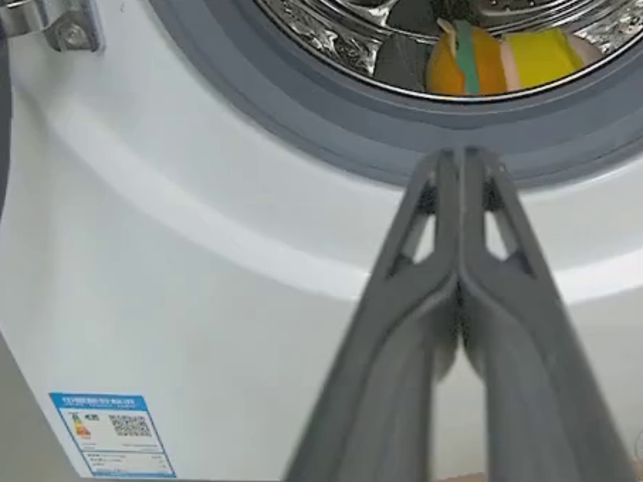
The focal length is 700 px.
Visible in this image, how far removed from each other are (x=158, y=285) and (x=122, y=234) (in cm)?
4.3

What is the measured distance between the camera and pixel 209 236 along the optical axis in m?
0.442

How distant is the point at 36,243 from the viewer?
1.510 ft

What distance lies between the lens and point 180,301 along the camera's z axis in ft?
1.560

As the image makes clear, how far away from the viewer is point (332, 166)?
0.412 meters

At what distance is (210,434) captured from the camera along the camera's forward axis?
573 mm

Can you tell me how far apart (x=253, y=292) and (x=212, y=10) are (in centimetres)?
18.0

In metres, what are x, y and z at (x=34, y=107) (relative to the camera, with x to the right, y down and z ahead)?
(-0.148, -0.072, 0.394)

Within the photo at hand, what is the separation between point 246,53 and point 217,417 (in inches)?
11.41

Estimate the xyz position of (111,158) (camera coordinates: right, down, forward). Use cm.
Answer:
(-11.7, -4.8, 42.1)

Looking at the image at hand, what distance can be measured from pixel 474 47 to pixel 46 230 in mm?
363

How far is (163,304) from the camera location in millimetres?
479

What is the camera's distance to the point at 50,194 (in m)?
0.431

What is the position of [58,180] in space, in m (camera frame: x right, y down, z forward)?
(-0.144, -0.036, 0.423)

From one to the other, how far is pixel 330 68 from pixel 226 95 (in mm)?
95

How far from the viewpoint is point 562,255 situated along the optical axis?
1.391ft

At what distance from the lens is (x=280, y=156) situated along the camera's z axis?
16.27 inches
